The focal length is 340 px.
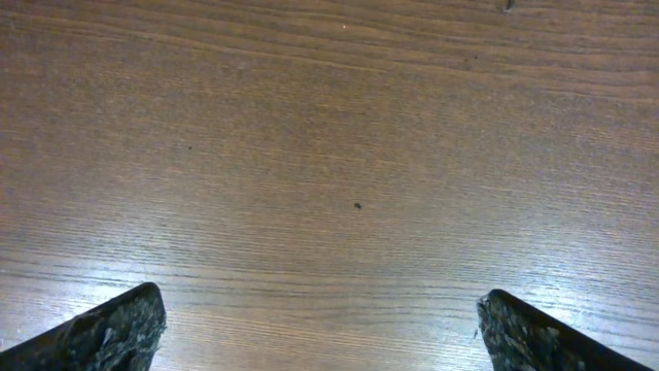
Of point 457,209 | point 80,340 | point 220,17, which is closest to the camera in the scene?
point 80,340

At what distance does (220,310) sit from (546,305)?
0.226 meters

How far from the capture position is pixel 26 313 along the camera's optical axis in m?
0.239

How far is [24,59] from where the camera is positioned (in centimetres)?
19.7

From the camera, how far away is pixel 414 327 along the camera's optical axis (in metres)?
0.234

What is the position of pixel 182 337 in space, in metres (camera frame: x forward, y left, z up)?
(0.241, 0.107, -0.110)

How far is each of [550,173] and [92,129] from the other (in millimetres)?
286

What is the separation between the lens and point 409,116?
20.0 centimetres

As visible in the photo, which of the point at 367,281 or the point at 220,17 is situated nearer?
the point at 220,17

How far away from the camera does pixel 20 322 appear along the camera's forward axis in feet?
0.791

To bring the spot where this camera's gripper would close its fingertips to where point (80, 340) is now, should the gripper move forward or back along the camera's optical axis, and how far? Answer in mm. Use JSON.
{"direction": "back", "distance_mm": 32}

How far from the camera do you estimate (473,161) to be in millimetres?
205

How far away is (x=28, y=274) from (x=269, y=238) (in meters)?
0.174

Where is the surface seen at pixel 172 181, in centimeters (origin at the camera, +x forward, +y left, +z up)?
(21.3, 10.1, 0.3)

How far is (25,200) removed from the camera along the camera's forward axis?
219 mm

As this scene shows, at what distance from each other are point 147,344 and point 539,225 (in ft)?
0.732

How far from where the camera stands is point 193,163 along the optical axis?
210 mm

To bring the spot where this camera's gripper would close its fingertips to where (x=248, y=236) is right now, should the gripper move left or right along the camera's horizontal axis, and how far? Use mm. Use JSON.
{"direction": "left", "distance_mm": 53}

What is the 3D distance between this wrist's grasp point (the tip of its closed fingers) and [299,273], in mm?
135

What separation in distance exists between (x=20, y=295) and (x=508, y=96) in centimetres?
35.3

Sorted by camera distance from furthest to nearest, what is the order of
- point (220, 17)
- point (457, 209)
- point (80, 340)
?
point (457, 209) > point (220, 17) > point (80, 340)

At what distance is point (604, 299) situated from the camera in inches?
8.89

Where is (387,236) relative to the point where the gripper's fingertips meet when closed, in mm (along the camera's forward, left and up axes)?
(123, -38, 1)

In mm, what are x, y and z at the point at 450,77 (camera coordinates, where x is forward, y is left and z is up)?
(194, -70, 63)

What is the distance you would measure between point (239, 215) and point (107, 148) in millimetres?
92

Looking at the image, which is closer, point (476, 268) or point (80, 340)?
point (80, 340)

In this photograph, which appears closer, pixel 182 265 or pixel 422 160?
pixel 422 160
